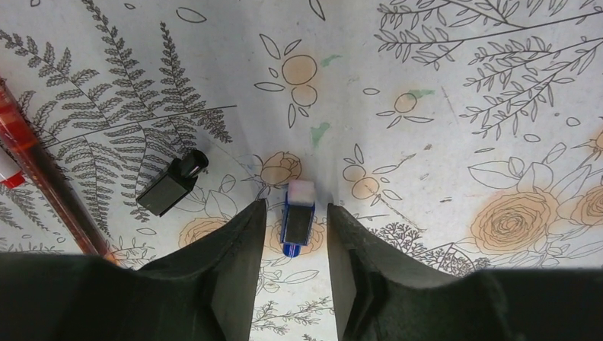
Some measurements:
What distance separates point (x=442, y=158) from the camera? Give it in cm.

~14.0 cm

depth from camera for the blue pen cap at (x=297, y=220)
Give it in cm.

~14.8 cm

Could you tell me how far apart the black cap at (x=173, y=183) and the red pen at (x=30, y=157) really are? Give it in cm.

~5.9 cm

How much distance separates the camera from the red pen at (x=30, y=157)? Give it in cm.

~13.1 cm

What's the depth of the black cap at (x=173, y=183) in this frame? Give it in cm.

~13.2 cm

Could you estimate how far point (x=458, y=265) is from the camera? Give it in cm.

~17.6 cm

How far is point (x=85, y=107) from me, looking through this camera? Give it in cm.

~12.7 cm

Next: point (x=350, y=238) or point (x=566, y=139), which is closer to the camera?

point (x=350, y=238)

